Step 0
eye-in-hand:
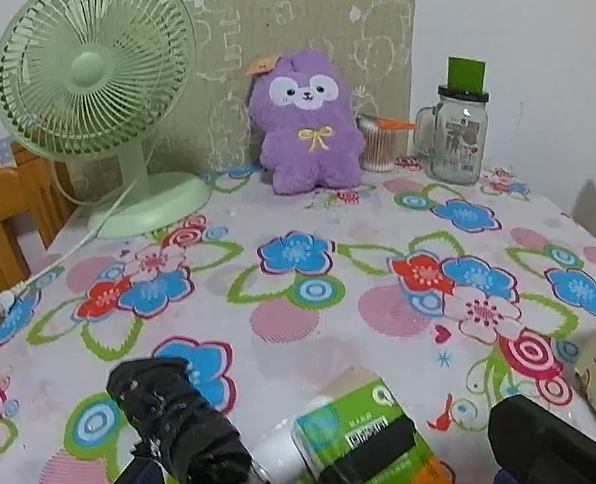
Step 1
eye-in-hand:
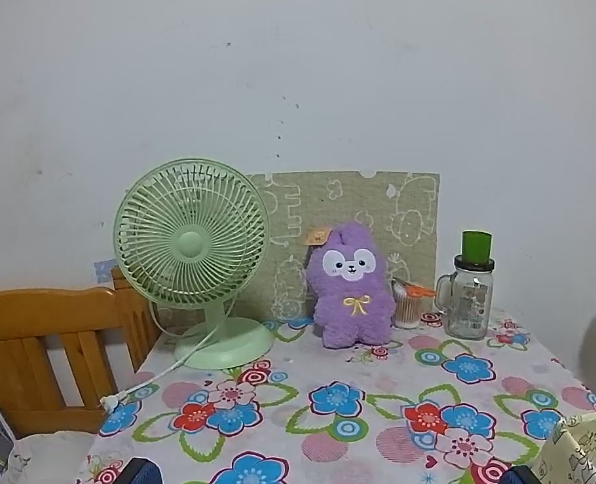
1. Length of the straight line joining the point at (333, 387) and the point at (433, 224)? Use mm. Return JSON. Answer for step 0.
{"result_mm": 278}
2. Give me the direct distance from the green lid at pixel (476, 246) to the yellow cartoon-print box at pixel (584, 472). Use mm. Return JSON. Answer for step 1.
{"result_mm": 464}
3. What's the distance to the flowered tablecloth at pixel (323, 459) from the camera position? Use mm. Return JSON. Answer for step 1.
{"result_mm": 391}
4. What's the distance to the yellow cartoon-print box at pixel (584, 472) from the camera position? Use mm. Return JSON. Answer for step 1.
{"result_mm": 216}
